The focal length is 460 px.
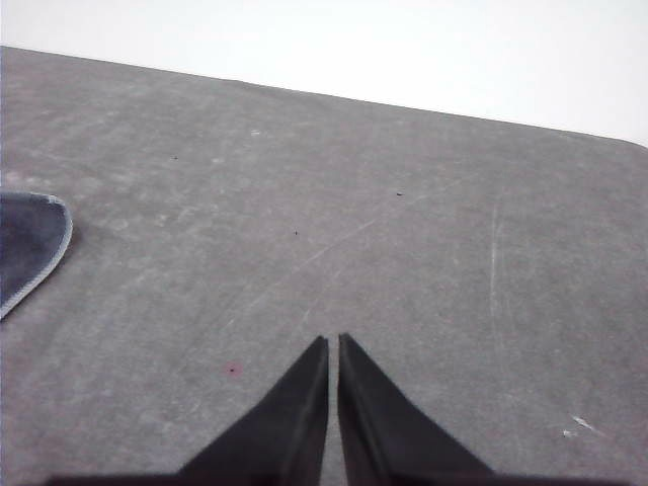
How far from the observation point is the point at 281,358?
10.41 inches

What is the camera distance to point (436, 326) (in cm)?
30.3

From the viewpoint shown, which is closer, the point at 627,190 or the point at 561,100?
the point at 627,190

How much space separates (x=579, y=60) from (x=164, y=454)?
0.687 m

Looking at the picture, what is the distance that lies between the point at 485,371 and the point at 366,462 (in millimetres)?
218

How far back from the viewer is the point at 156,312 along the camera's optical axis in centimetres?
28.3

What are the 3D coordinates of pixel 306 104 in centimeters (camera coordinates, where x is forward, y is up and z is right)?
(64.9, 19.4, -3.7)

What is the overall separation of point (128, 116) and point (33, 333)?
0.344 metres

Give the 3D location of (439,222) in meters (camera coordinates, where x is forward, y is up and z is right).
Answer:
(0.418, 0.018, 0.098)

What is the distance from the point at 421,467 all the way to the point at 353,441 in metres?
0.027

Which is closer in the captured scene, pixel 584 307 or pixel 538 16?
pixel 584 307

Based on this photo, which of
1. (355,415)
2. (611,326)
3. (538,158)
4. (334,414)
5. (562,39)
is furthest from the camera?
(562,39)

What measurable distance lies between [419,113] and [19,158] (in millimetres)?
500

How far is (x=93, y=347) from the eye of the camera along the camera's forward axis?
0.255 meters

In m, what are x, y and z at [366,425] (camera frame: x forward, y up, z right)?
(0.080, -0.032, 0.006)

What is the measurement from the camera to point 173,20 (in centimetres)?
66.6

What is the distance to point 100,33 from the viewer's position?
688mm

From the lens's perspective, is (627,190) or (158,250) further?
(627,190)

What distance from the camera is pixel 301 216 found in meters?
0.398

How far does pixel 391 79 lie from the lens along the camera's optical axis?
0.676 metres

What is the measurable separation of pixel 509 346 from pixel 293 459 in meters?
0.257

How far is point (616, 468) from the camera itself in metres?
0.232

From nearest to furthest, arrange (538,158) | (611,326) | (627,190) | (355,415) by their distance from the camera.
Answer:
1. (355,415)
2. (611,326)
3. (627,190)
4. (538,158)
